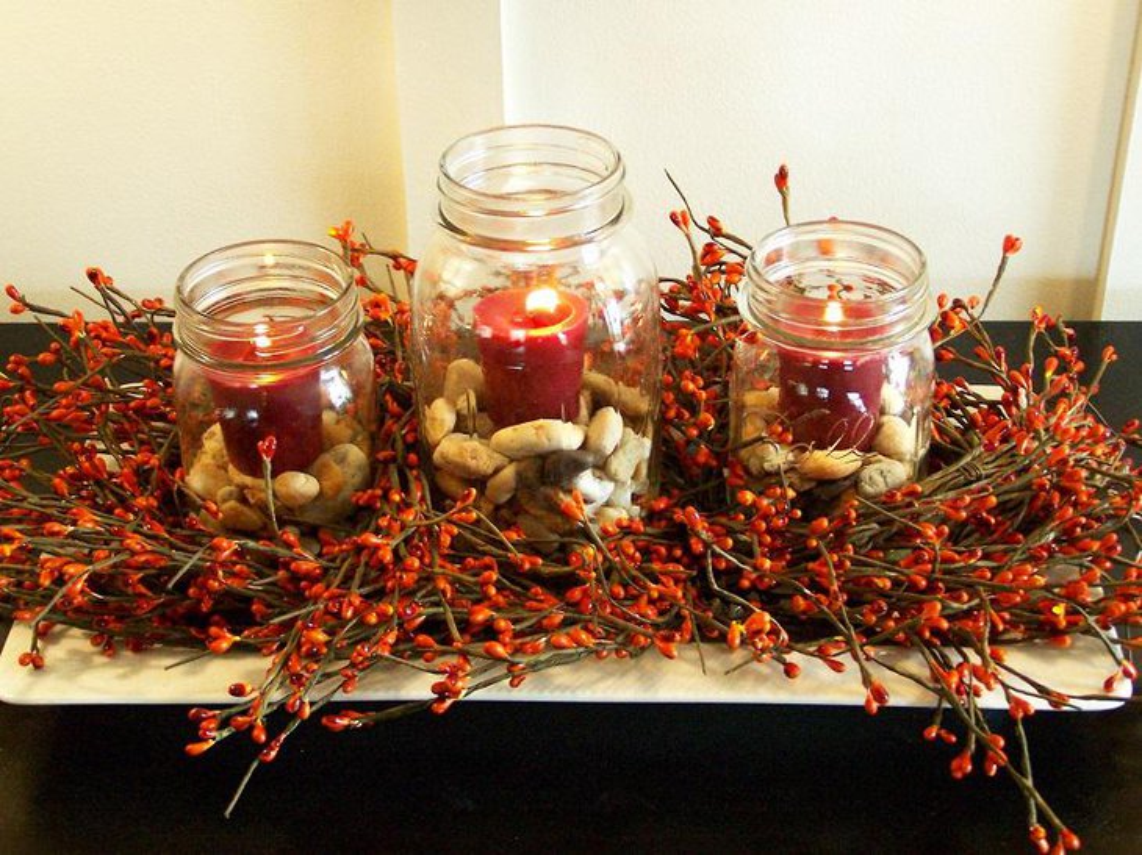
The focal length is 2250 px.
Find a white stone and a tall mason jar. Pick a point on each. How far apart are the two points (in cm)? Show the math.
White stone: at (537, 438), depth ~ 87.0 cm
Tall mason jar: at (537, 329), depth ~ 87.0 cm
Gap across the image ~ 4.2 cm
Depth gap = 87.0 - 87.0 = 0.0 cm
Distance = sqrt(gap across the image**2 + depth gap**2) = sqrt(4.2**2 + 0.0**2) = 4.2 cm
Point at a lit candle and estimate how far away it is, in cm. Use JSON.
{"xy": [268, 399], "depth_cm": 87.5}
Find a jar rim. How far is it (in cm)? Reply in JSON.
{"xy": [811, 308], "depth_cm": 87.2}
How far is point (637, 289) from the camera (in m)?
0.903
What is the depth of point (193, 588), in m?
0.877
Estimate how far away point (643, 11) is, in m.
1.113
